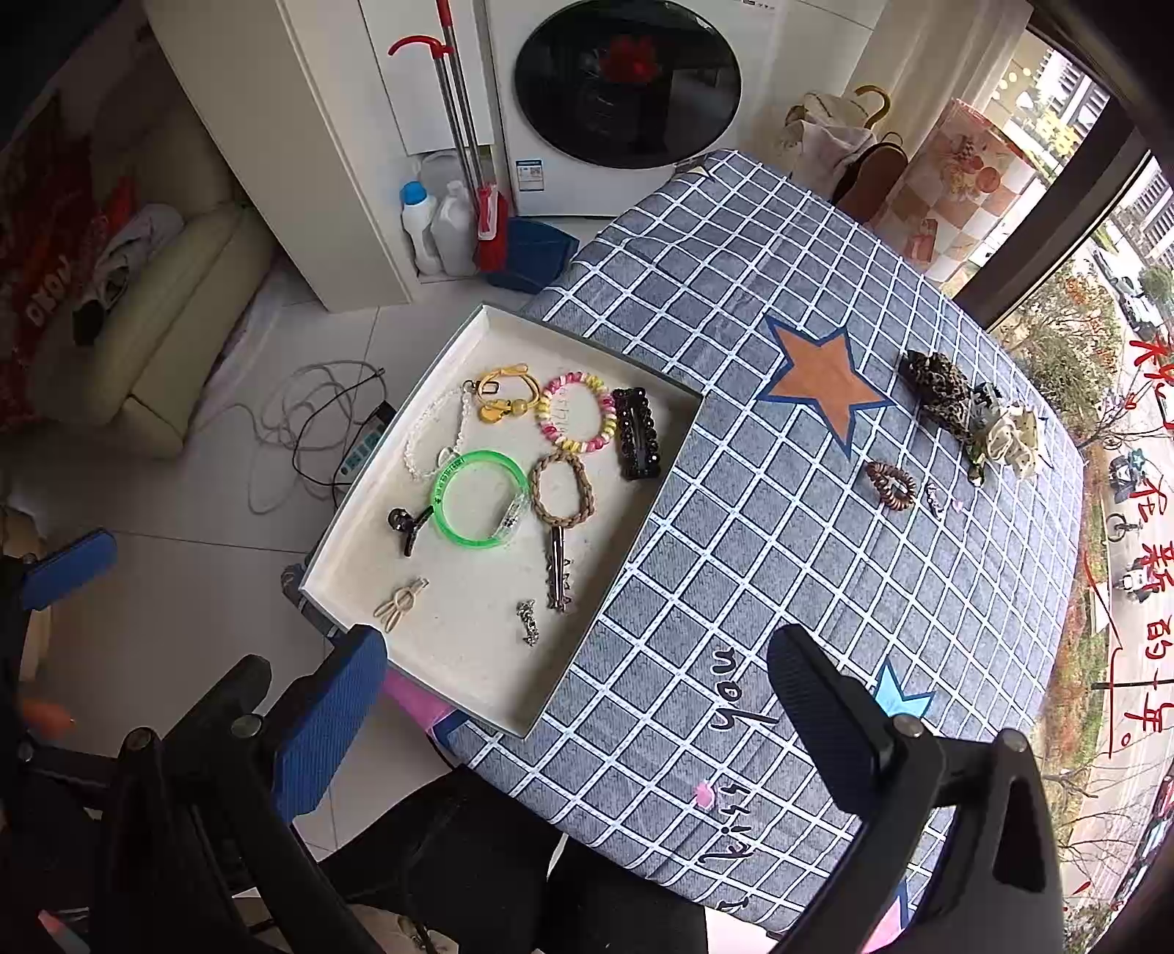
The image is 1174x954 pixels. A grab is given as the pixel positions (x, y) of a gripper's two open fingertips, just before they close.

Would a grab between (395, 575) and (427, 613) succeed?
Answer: Yes

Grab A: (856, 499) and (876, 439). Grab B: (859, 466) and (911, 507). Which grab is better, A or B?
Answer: B

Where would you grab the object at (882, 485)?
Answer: [[878, 511], [894, 462]]

